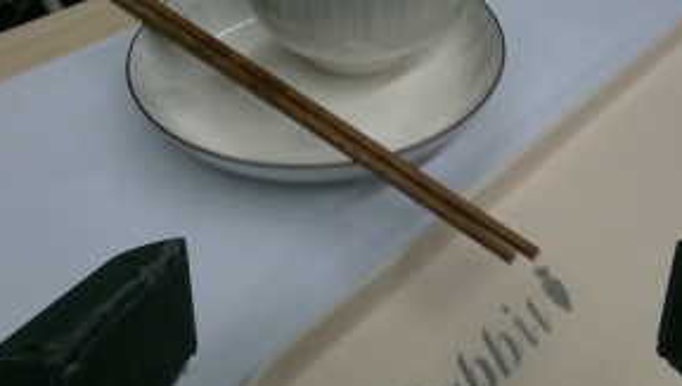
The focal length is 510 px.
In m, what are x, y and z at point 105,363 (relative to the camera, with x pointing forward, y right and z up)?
(0.065, -0.029, -0.021)

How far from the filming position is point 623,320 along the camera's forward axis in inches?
6.89

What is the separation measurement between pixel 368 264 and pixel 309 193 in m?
0.047

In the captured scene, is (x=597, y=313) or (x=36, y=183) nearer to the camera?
(x=597, y=313)

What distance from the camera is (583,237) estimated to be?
201mm

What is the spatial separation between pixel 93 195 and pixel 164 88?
6.2 cm

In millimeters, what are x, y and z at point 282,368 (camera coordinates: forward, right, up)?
(167, -19, -58)

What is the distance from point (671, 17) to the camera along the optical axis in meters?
0.312

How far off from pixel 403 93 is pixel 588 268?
0.125 m

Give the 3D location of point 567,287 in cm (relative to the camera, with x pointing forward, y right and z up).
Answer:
(18.6, 8.6, -3.6)

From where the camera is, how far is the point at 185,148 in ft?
0.720

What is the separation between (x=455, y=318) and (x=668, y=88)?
185mm

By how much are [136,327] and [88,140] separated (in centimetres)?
21.6

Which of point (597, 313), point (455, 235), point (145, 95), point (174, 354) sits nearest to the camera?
point (174, 354)

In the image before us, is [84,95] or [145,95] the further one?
[84,95]

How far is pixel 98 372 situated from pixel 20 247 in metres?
0.187

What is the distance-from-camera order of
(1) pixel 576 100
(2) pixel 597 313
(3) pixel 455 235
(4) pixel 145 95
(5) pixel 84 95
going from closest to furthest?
(2) pixel 597 313 → (3) pixel 455 235 → (4) pixel 145 95 → (1) pixel 576 100 → (5) pixel 84 95

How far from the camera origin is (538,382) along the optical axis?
0.163 m

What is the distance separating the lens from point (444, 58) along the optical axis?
275 millimetres

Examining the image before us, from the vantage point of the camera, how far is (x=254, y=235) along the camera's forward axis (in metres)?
0.216

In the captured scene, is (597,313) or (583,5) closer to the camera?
(597,313)

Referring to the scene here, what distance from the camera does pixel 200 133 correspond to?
0.814 feet

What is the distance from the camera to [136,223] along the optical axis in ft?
0.736
